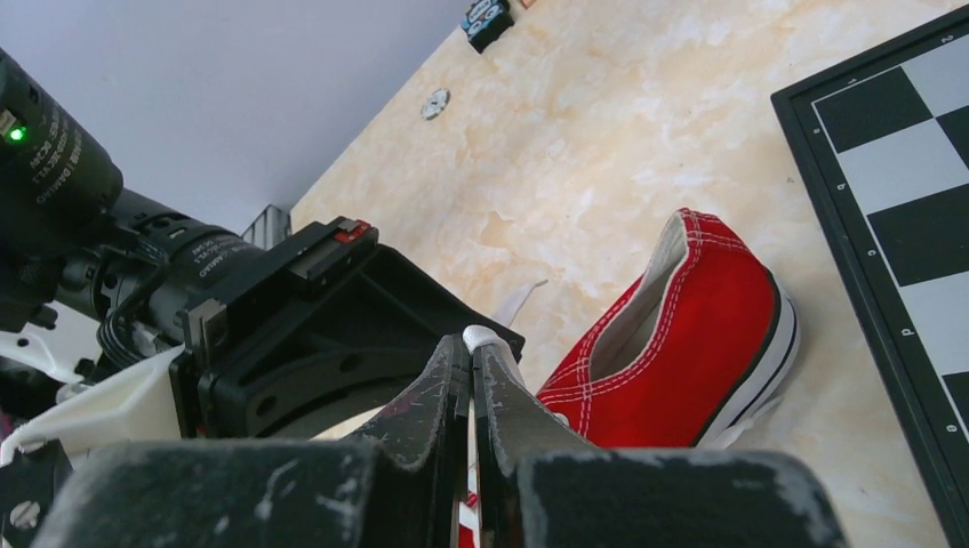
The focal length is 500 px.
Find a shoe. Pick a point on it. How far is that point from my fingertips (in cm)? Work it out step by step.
Where the fingertips would meet: at (471, 345), depth ≈ 14.9 cm
Shoe: at (671, 373), depth ≈ 19.9 cm
Forward = object depth − fingertip depth = 19.9 − 14.9 = 5.0 cm
Right of the fingertips ≈ 7.9 cm
Down from the fingertips ≈ 1.9 cm
Straight-line distance = √(forward² + right² + down²) = √(5.0² + 7.9² + 1.9²) = 9.5 cm
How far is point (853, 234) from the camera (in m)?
0.208
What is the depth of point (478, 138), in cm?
46.1
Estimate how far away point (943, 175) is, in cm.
19.6
